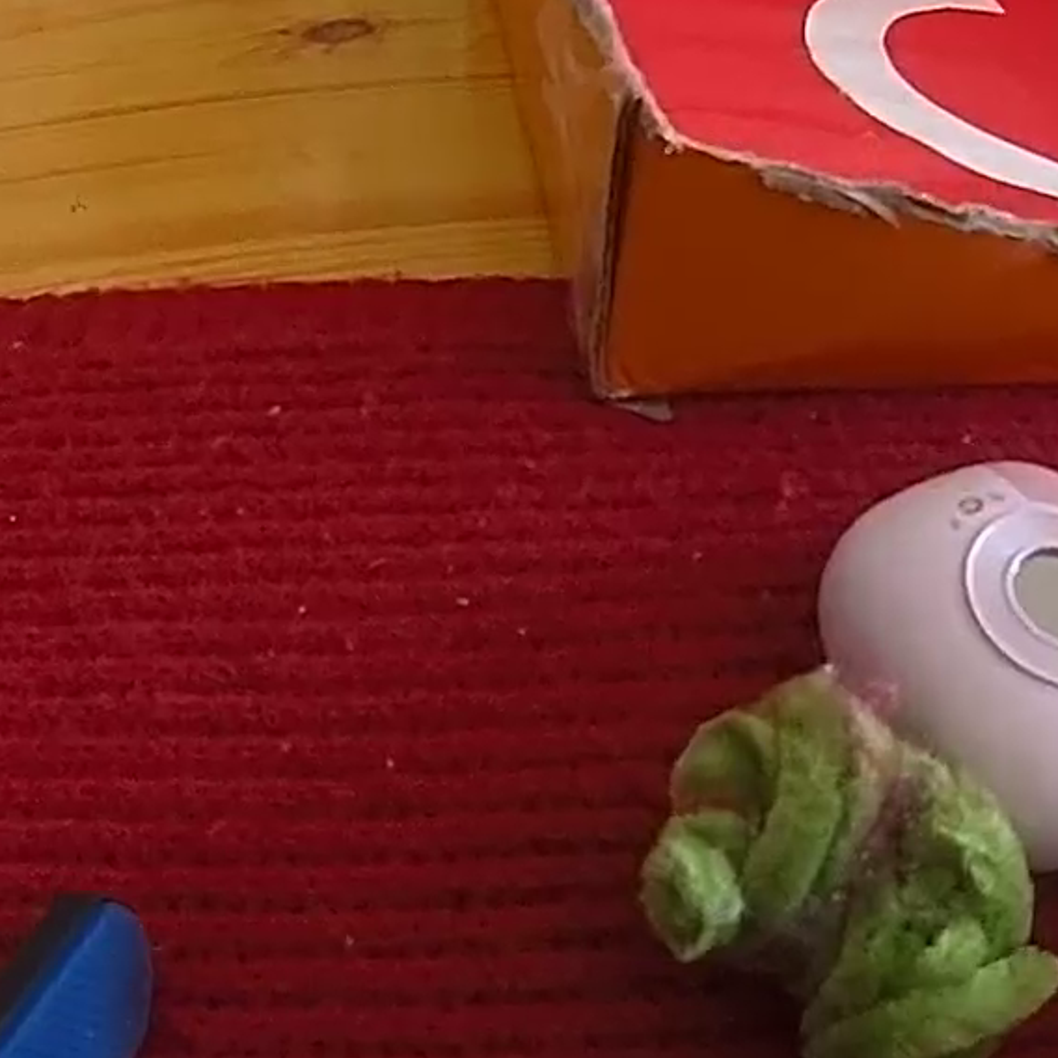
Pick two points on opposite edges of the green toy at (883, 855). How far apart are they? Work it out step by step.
Physical size ≈ 2.7 cm
Endpoints: (772, 977), (960, 772)
Apparent size = √((960 − 772)² + (977 − 772)²) = 278 px
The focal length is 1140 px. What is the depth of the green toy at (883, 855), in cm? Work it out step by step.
Distance = focal length × physical size ÷ apparent size = 1140 × 2.7 ÷ 278 = 11.1 cm
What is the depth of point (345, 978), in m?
0.115
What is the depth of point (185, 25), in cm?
25.9
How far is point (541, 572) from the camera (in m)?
0.151
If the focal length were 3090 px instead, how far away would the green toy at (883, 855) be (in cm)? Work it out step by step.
Distance = focal length × physical size ÷ apparent size = 3090 × 2.7 ÷ 278 = 30.0 cm
